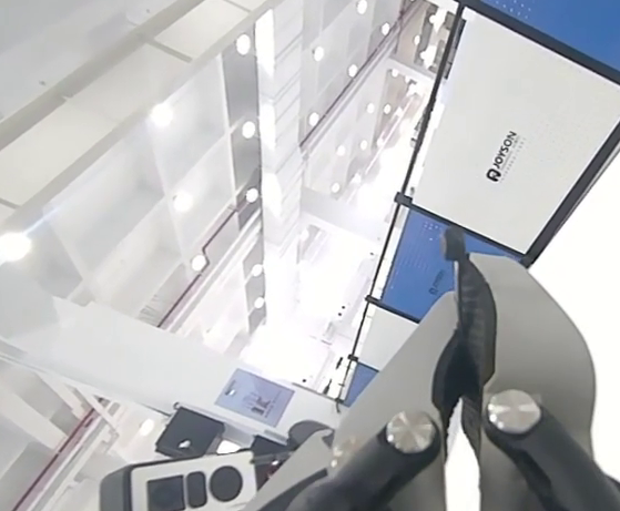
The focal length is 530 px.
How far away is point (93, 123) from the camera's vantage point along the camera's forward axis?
23.079ft

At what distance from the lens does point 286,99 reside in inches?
356.35

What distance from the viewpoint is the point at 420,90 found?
914.6cm

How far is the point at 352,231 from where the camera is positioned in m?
8.88

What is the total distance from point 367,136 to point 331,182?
1.04 metres

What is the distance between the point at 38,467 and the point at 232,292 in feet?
12.35

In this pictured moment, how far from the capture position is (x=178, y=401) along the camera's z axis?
6.13m

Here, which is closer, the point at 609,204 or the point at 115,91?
the point at 609,204

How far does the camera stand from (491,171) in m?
2.89

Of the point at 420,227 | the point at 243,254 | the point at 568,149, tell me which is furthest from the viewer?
the point at 243,254

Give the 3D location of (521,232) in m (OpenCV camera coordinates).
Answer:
(1.414, -0.169, 3.108)

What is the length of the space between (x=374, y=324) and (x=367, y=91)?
5913 mm

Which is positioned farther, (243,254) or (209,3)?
(243,254)

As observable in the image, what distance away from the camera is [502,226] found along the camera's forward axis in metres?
3.15

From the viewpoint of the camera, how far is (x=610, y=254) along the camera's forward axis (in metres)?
0.37

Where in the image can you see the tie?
[450,247]

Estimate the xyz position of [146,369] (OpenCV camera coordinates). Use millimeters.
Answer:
(-1679, 1310, 6333)

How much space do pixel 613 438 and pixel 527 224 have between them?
308.5cm
